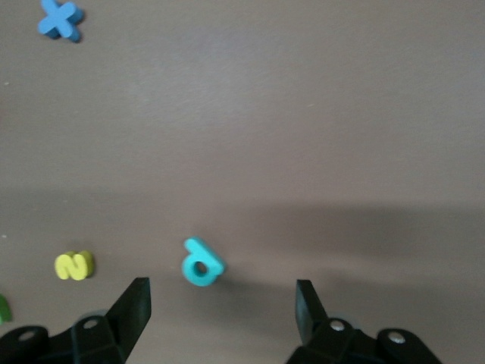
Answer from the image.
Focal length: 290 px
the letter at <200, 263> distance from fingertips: 2 inches
